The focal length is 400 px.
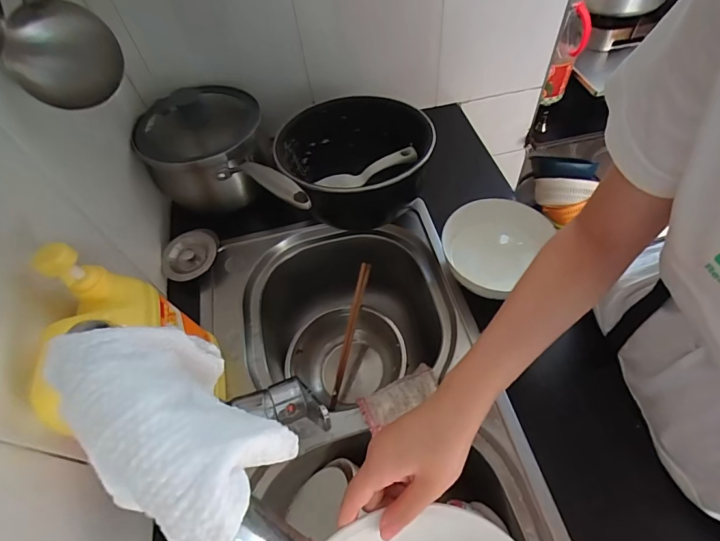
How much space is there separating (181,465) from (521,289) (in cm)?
29.6

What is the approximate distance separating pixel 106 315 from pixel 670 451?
56.9 centimetres

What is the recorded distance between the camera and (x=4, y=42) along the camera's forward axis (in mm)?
347

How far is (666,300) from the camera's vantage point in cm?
39.2

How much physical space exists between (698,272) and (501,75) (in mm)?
745

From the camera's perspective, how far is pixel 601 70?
3.253 ft

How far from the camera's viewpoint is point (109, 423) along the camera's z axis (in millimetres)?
158

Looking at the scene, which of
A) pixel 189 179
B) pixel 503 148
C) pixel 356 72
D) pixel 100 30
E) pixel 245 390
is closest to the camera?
pixel 100 30

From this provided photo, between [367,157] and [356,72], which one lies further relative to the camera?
[356,72]

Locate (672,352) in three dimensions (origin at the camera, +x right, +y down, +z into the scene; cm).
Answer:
(31.0, 8.1, 38.1)

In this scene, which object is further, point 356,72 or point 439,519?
point 356,72

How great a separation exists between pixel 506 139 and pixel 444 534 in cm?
87.0

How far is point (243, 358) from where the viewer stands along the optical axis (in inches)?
21.80

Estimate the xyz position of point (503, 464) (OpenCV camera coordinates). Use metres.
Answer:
(0.165, 0.223, 0.457)

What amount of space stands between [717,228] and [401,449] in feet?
0.84

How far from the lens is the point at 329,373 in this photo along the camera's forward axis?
737mm

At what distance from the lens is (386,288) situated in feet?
2.49

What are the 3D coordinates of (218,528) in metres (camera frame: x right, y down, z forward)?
(-0.052, 0.095, 0.154)

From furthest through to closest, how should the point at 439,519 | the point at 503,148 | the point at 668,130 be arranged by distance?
the point at 503,148, the point at 439,519, the point at 668,130

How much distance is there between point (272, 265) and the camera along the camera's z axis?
641 mm

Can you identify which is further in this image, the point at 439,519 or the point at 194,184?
the point at 194,184

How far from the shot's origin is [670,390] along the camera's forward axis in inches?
15.28

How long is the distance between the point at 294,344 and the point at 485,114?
2.114 feet
